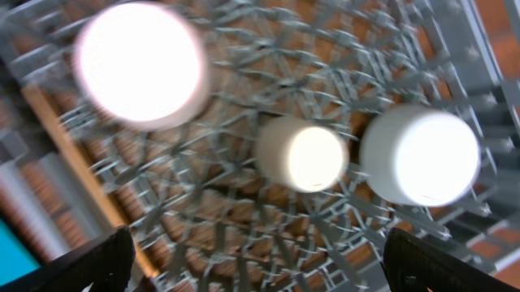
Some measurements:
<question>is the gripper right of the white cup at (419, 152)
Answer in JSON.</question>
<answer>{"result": false}</answer>
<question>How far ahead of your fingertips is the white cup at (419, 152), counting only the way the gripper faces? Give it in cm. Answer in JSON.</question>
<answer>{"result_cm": 16.0}</answer>
